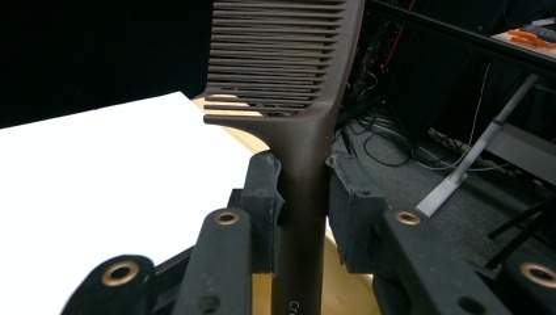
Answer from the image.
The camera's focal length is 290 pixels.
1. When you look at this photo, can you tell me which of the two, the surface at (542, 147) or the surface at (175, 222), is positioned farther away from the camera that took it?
surface at (542, 147)
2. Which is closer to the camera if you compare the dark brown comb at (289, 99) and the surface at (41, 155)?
dark brown comb at (289, 99)
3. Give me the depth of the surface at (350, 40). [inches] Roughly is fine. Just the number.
4
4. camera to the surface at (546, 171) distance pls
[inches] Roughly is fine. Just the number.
46
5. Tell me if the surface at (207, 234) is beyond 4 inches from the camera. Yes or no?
no
